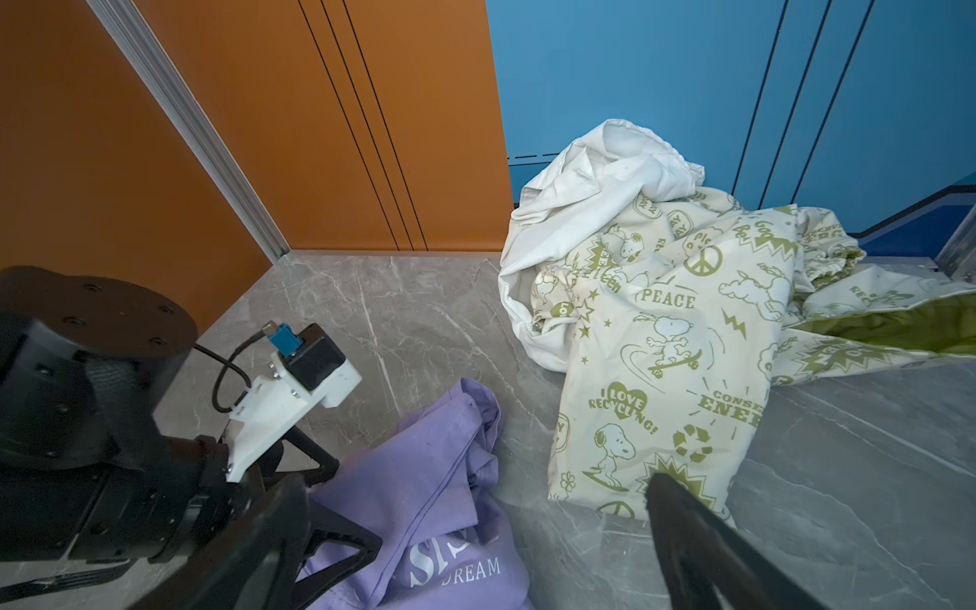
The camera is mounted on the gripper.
<question>Could you estimate how far the soft lilac-purple cloth at (408, 488) is from the fingertips of the gripper, in cm?</question>
<answer>24cm</answer>
